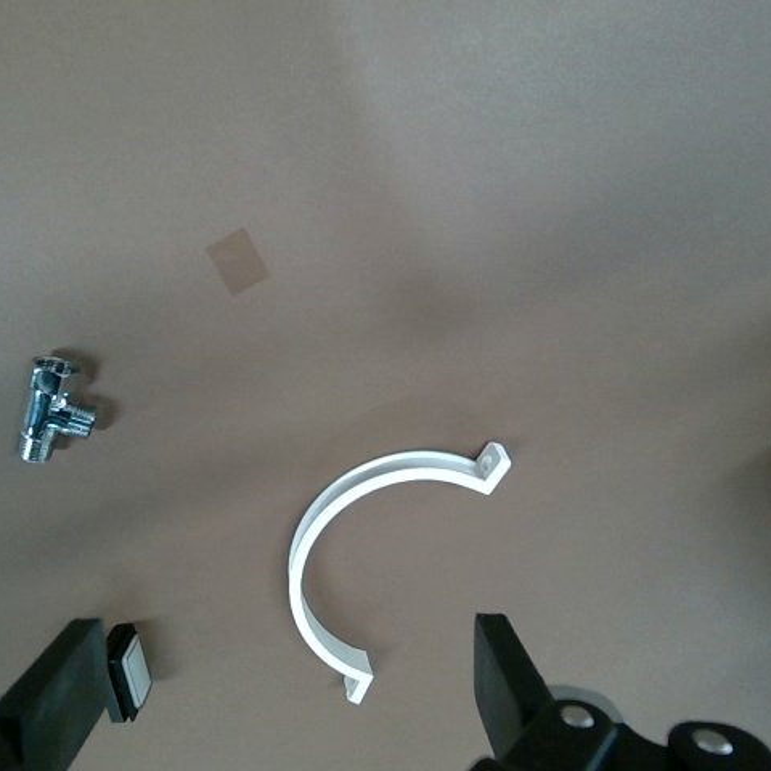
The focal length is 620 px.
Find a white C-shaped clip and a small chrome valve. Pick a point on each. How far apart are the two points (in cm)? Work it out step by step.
White C-shaped clip: at (307, 548), depth ≈ 37.9 cm
Small chrome valve: at (55, 410), depth ≈ 34.0 cm
Difference across the image ≈ 16.1 cm
Depth difference = 37.9 - 34.0 = 3.9 cm
Total distance = √(difference across the image² + depth difference²) = √(16.1² + 3.9²) = 16.6 cm
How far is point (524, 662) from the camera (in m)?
0.123
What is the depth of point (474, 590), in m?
0.426
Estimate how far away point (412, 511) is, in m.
0.401
